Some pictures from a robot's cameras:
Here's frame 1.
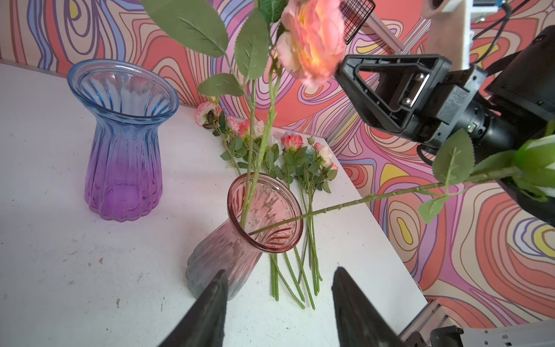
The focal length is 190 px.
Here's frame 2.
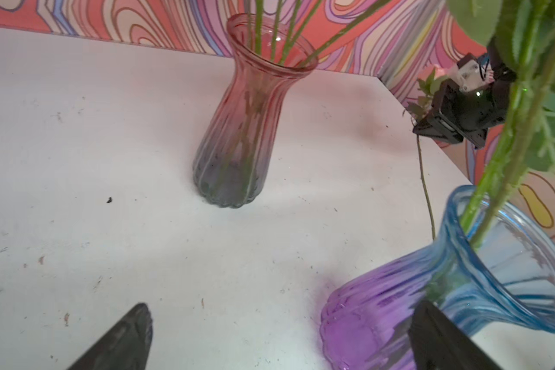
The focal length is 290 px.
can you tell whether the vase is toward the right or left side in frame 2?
right
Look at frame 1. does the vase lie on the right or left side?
left
